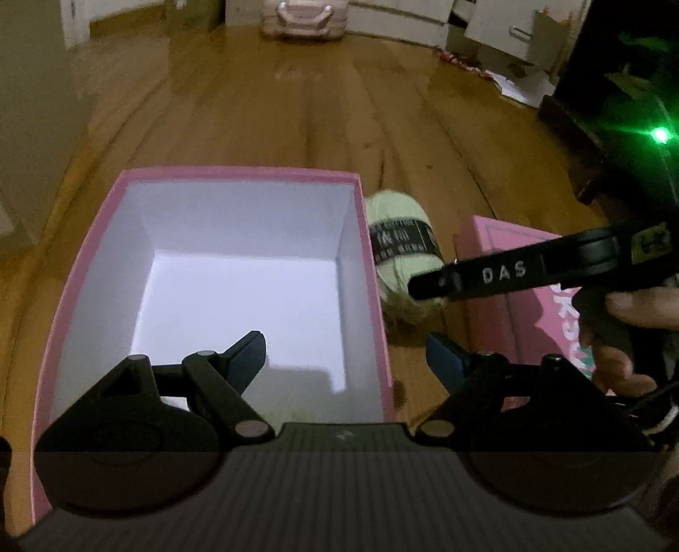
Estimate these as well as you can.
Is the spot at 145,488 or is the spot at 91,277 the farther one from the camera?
the spot at 91,277

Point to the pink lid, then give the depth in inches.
532,315, 10 inches

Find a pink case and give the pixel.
306,16

